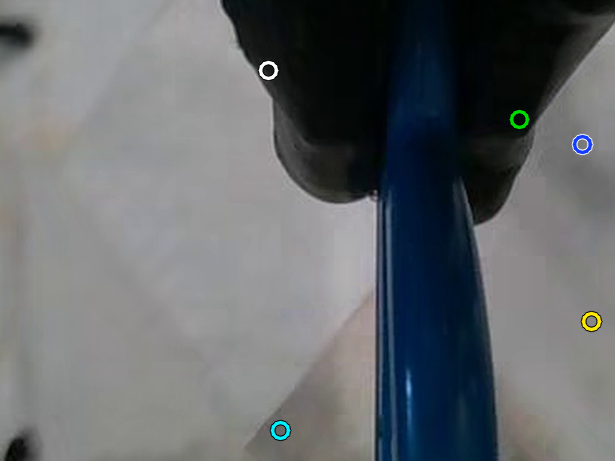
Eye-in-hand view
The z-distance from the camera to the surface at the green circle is 7.0 cm.
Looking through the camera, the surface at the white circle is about 6.9 cm away.
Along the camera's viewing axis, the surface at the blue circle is 52.0 cm out.
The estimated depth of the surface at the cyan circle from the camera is 56.6 cm.
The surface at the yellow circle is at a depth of 51.7 cm.
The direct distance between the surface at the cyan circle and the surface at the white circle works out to 53.0 cm.
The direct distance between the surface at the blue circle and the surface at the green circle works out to 49.7 cm.
